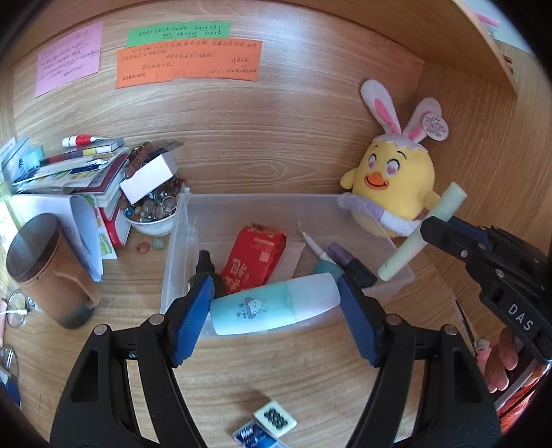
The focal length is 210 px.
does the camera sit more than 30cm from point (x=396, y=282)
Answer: no
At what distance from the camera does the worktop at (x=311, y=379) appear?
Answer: about 17.4cm
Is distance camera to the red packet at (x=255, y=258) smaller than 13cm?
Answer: no
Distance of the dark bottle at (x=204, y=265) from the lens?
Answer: about 22.2cm
